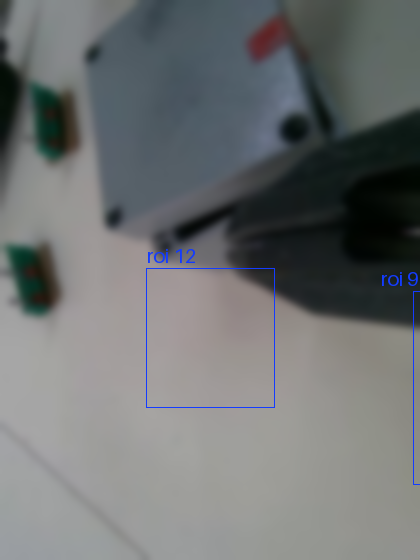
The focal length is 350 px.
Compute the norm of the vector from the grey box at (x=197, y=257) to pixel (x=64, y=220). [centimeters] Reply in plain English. About 13.1 cm, straight-line.
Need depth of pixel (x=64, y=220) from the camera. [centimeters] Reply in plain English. I'd estimate 21.5 cm.
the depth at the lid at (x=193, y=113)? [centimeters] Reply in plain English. Looks like 10.0 cm.
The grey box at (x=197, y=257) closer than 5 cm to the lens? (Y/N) N
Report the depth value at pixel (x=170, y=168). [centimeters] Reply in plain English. 10.2 cm, roughly.
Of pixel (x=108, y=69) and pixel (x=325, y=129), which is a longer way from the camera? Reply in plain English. It's pixel (x=108, y=69).
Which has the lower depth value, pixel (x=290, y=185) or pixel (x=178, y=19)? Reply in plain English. Looks like pixel (x=290, y=185).
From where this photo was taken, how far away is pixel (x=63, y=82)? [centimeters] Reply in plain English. The camera is 22.5 cm from pixel (x=63, y=82).
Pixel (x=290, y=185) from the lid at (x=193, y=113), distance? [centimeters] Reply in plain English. It's about 4.9 cm.
